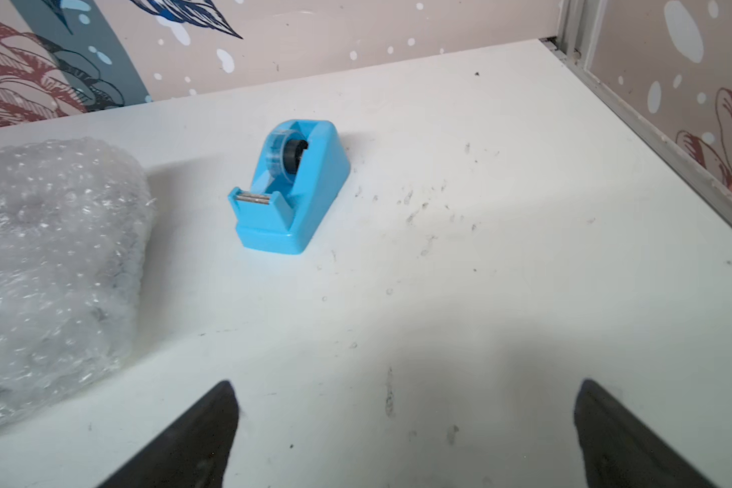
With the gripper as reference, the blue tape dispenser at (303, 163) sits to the left.
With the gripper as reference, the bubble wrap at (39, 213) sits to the left.
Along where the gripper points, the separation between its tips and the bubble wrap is 12.2cm.
